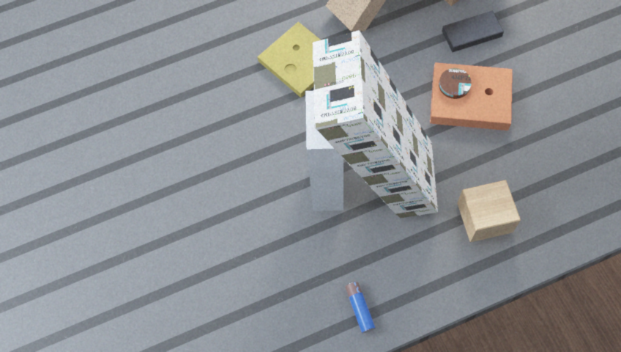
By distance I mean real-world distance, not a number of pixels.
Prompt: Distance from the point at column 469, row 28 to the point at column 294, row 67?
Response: About 21.2cm.

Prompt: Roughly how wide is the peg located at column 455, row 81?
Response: About 3.5cm.

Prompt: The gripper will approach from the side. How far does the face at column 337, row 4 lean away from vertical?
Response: About 43°.

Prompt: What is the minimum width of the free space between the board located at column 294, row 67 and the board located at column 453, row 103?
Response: About 10.8cm.

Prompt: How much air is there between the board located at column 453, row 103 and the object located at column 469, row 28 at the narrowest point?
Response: About 2.6cm.

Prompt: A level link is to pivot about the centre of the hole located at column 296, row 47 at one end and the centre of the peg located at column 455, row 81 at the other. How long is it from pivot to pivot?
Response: About 18.9cm.

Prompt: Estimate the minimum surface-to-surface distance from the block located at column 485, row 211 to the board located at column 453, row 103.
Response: About 7.8cm.

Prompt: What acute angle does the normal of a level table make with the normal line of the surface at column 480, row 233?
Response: About 90°.

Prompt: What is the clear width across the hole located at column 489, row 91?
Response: About 1.0cm.

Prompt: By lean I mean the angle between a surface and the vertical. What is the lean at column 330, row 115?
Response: About 69°.

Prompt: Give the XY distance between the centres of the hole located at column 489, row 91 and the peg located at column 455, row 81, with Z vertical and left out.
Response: About 3.9cm.

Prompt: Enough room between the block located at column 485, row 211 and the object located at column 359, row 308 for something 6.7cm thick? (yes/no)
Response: Yes.

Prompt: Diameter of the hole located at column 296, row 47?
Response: About 0.9cm.

